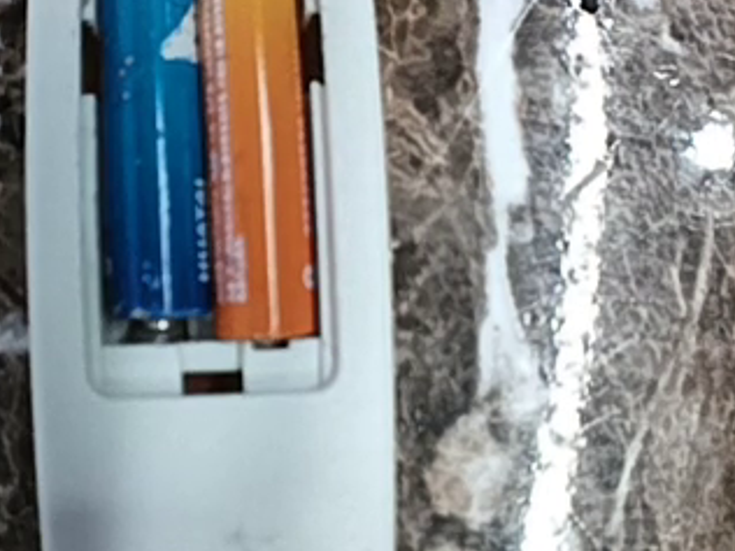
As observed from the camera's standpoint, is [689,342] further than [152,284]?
Yes

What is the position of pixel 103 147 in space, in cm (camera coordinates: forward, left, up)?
(7.5, 2.6, 1.3)

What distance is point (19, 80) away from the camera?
0.305 feet

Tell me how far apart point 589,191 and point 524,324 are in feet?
0.062

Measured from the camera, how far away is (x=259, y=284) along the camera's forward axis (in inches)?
2.94

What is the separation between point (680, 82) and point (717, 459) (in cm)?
5.0

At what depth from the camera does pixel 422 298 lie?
97mm

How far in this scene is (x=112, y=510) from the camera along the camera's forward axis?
0.070 m

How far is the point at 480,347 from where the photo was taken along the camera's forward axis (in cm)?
9.7

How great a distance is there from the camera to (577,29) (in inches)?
3.93

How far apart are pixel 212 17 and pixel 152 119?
0.040 ft

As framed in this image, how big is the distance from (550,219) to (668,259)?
0.017 m

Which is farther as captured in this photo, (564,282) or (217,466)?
(564,282)

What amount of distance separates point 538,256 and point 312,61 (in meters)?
0.038

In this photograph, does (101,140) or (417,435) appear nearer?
(101,140)

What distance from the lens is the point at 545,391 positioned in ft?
0.322

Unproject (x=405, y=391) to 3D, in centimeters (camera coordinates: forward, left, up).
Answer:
(9.6, -0.5, -1.4)

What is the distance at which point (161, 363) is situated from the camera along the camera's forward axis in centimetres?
7.4

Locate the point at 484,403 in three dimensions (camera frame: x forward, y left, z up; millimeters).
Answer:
(97, -15, -16)

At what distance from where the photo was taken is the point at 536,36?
0.325ft
